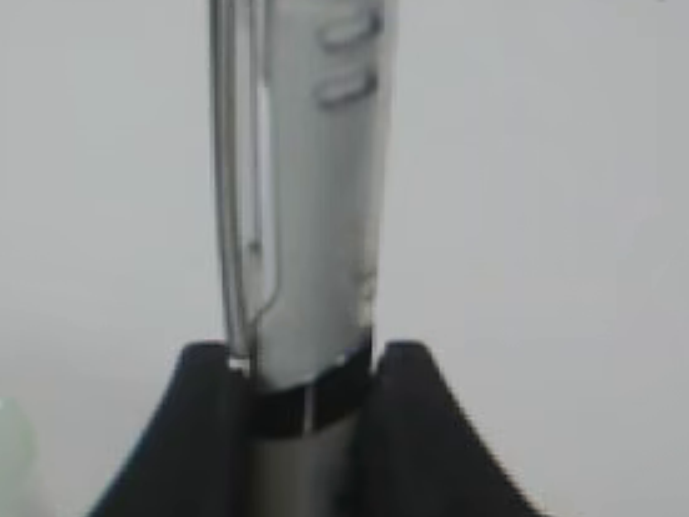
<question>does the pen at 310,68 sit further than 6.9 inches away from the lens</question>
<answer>nope</answer>
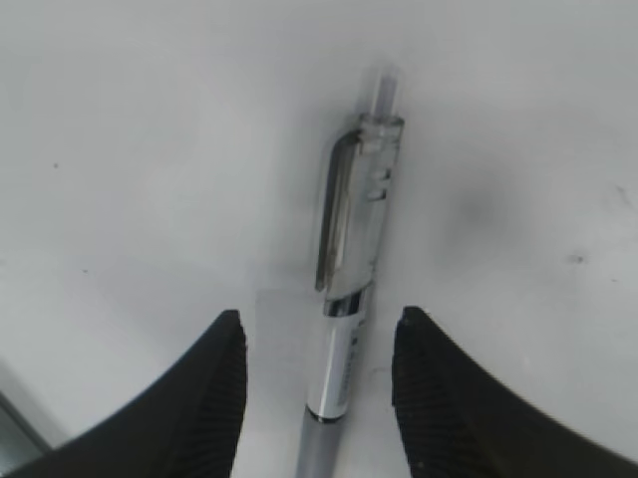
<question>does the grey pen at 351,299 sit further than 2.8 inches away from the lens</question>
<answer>yep</answer>
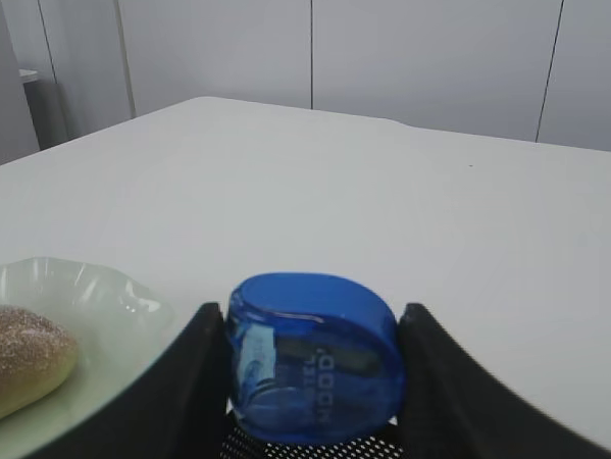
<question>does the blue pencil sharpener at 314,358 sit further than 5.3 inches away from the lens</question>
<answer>nope</answer>
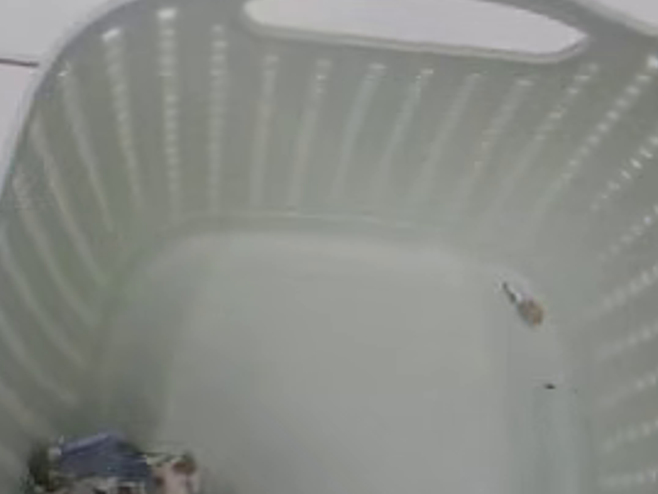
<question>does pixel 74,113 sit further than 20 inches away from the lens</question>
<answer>nope</answer>
